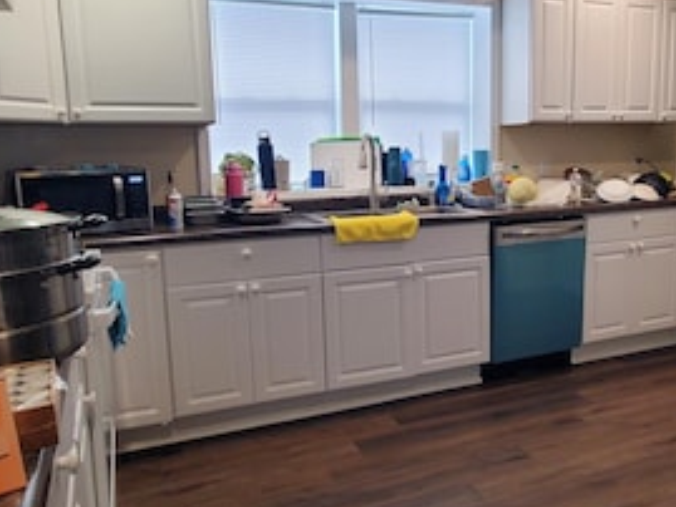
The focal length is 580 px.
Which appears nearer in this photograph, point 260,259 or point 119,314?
point 119,314

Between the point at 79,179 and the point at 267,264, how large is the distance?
888 millimetres

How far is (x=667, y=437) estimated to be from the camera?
2465 millimetres

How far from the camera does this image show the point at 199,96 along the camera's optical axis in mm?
2768

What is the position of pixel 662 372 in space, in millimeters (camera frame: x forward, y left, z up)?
(3138, -1850, -665)

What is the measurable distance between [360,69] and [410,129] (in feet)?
1.64

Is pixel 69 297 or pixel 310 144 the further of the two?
pixel 310 144

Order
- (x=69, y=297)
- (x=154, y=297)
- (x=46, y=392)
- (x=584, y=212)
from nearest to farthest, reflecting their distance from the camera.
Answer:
(x=46, y=392)
(x=69, y=297)
(x=154, y=297)
(x=584, y=212)

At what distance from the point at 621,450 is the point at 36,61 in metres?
2.93

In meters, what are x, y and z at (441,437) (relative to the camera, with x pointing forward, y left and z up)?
(2.62, -0.48, -0.81)

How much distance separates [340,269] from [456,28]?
1.91 metres

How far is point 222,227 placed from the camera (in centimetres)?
276

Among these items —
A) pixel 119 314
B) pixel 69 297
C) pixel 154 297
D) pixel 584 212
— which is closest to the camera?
pixel 69 297

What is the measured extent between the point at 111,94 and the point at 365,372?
1.74 m

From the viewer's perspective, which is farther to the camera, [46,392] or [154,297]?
[154,297]

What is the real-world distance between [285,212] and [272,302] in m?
0.57

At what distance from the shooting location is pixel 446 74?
3.64 m

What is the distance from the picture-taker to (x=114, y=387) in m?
2.55

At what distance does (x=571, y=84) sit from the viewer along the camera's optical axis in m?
3.43

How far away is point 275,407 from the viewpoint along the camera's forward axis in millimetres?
2854

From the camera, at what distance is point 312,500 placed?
2.25m

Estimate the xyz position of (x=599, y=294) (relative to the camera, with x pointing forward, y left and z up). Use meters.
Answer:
(3.23, -1.54, -0.23)

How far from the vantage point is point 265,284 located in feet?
8.82
